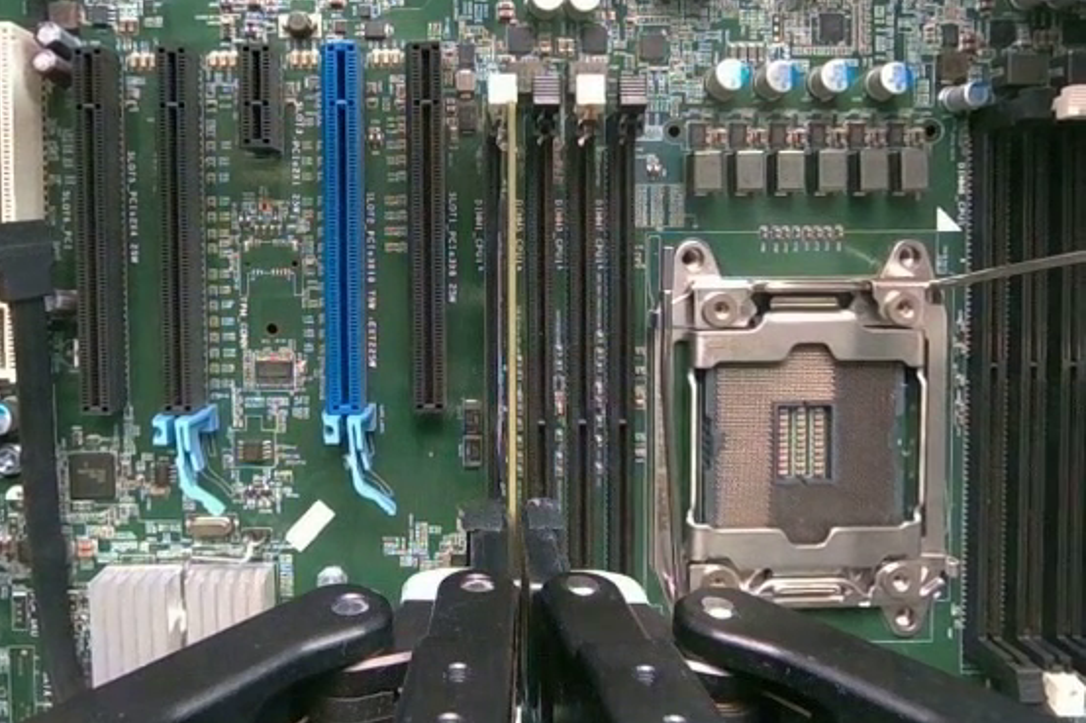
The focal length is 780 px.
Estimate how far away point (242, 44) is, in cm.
18.7
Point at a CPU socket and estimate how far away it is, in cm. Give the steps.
Pixel: (800, 385)
Edges: (657, 441), (945, 435)
Size in the image = sqrt((945 - 657)^2 + (441 - 435)^2) = 288 px
Real size: about 7.6 cm
Depth = focal length * real size / size in the image = 780 * 7.6 / 288 = 20.6 cm
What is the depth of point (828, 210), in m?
0.196
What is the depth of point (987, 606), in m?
0.197
